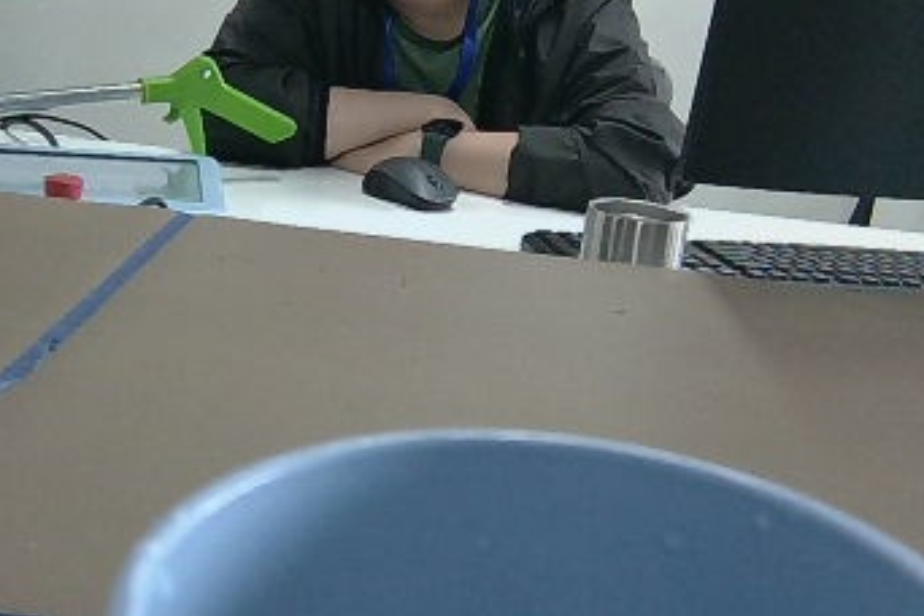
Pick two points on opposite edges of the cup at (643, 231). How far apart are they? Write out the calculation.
Physical size ≈ 5.5 cm
Edges: (584, 226), (684, 236)
Size in the image = √((684 - 584)² + (236 - 226)²) = 100 px
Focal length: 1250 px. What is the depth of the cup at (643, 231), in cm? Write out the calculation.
Depth = focal length · physical size / size in the image = 1250 · 5.5 / 100 = 68.8 cm
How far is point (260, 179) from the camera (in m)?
1.26
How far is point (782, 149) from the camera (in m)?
0.74
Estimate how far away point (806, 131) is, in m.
0.74
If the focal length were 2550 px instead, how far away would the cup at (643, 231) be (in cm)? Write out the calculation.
Depth = focal length · physical size / size in the image = 2550 · 5.5 / 100 = 140.2 cm
